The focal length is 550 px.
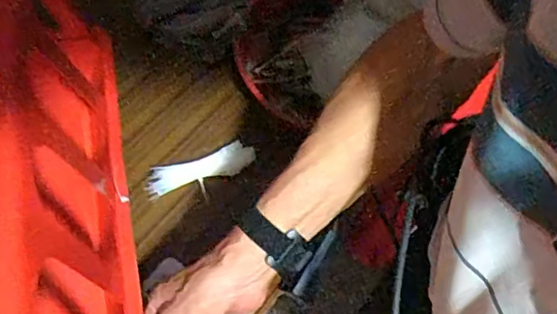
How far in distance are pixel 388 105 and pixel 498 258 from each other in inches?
5.91

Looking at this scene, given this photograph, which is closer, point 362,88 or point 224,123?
point 362,88

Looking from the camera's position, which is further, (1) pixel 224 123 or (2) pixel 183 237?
(1) pixel 224 123

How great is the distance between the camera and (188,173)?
2.146 feet

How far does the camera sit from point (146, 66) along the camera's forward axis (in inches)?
28.26

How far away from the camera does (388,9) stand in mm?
697

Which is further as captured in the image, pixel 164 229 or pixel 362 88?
pixel 164 229

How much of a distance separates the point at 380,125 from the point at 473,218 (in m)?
0.127

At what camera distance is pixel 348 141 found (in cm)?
42.9

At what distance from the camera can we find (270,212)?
17.52 inches

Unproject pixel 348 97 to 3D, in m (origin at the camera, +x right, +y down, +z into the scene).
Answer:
(0.055, -0.046, 0.428)

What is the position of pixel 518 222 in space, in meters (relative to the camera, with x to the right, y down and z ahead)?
(0.124, 0.034, 0.285)

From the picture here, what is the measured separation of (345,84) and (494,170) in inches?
6.71

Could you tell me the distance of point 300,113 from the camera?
69.0 centimetres

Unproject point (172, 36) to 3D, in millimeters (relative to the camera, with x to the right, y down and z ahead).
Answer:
(-142, -161, 738)

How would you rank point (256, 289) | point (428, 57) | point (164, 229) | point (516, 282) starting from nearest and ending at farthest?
point (516, 282)
point (428, 57)
point (256, 289)
point (164, 229)

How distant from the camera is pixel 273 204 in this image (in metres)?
0.444

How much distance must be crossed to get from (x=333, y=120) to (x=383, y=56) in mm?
61

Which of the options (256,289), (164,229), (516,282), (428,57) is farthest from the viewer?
(164,229)

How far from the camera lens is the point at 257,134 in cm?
69.2

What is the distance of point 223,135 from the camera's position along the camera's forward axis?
701mm

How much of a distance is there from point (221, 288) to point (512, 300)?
9.04 inches

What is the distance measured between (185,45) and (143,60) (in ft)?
0.198
